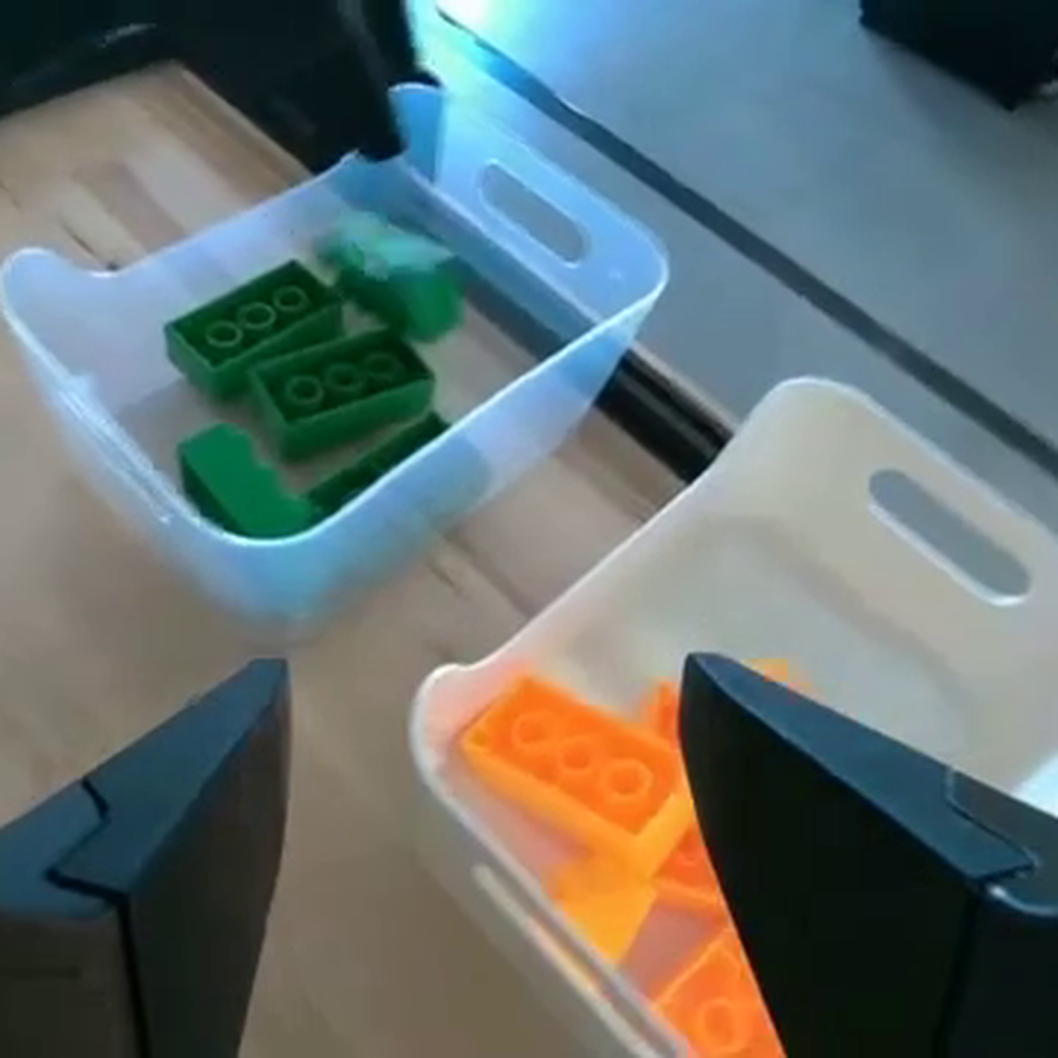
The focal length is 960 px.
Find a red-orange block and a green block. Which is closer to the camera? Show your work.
Red-orange block: at (559, 753), depth: about 28.1 cm
Green block: at (274, 318), depth: about 37.2 cm
Compare the depths: 28.1 < 37.2
Answer: red-orange block
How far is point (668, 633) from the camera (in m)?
0.34
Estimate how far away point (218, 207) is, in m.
0.44
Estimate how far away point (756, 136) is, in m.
2.01
